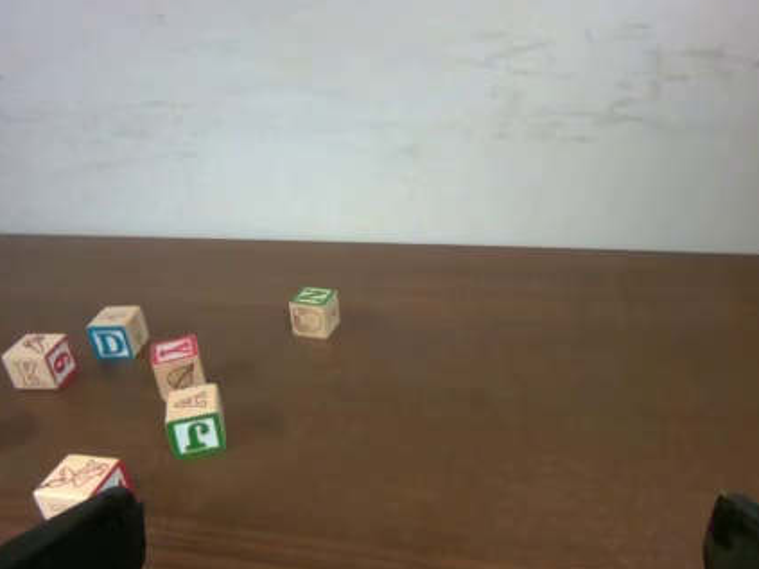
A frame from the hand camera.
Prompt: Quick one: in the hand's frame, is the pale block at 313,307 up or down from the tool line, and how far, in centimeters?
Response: Down by 11.9 cm

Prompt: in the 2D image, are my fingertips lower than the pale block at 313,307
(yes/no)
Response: Yes

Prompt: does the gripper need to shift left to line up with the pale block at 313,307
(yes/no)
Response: Yes

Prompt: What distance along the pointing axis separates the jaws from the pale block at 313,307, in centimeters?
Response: 34.4 cm

